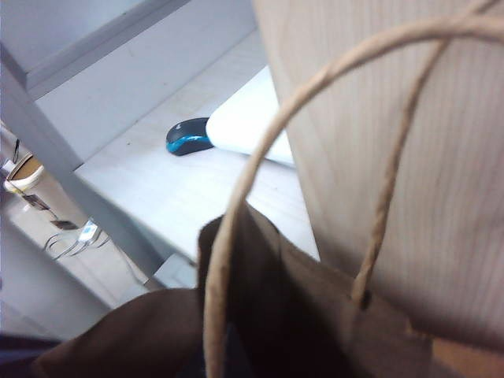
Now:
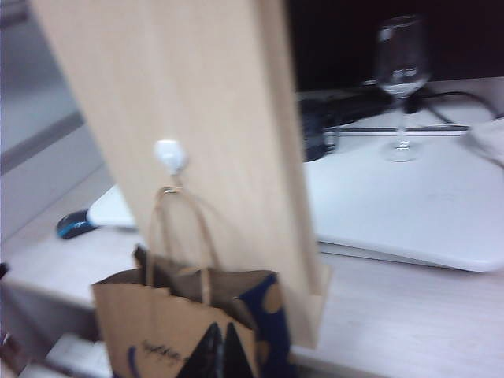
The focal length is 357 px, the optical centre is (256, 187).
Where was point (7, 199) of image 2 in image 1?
[110, 91]
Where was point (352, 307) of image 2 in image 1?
out of view
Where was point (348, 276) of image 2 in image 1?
out of view
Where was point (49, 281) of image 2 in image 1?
[153, 215]
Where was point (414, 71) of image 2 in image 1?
out of view
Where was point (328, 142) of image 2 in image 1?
out of view
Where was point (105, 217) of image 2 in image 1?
[228, 138]
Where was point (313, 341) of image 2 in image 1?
out of view
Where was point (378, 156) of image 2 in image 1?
out of view
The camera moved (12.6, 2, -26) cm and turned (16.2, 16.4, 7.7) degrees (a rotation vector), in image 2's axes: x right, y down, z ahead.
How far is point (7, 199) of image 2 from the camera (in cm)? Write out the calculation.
Same point in image 1: (110, 91)
Lens distortion: small
With the camera's turn undone = (110, 91) rotated by (-16.2, -16.4, -7.7) degrees = (-29, 218)
Shift in x = -29 − 7 = -36 px
Pixels from centre = -29 − 256 = -285 px
Depth = (focal length × move right − pixels from centre × move ahead) / shift = (357 × 12.6 − (-285) × (-26)) / (-36) = (4498.2 − 7410) / (-36) = -2911.8 / (-36) = 80.9 cm
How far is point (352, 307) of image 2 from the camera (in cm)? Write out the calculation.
Same point in image 1: out of view, so can't triangulate
Estimated depth ≈ 47.4 cm
